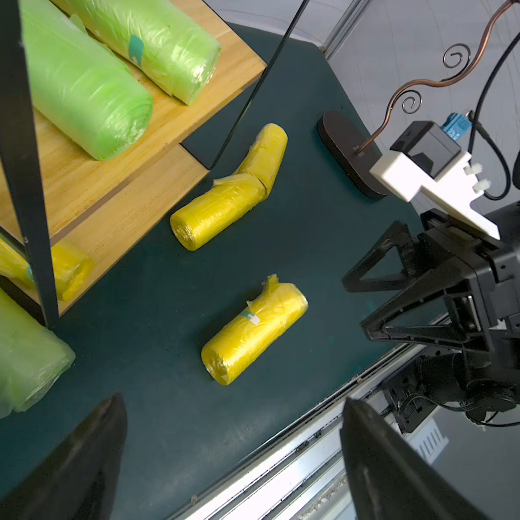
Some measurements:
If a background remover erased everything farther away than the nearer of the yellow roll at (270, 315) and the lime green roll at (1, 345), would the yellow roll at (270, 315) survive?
no

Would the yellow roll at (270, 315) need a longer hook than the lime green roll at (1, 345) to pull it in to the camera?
yes

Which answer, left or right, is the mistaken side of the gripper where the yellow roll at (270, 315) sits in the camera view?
left

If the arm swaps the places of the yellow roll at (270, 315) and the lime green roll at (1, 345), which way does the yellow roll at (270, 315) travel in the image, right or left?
left

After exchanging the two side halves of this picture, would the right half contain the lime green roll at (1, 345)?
yes

